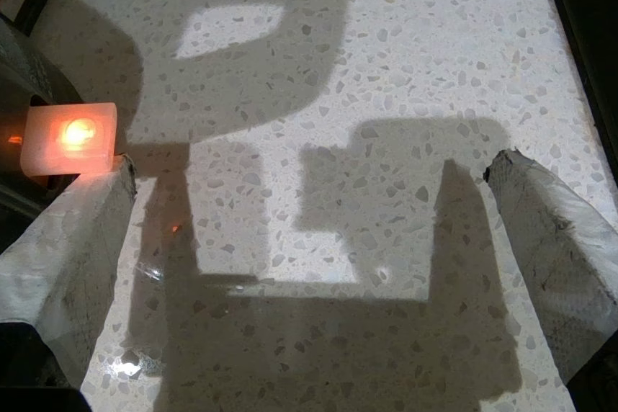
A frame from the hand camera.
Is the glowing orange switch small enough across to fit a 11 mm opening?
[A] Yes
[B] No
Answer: [B] No
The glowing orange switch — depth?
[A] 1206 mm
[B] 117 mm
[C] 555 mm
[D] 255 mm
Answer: [B] 117 mm
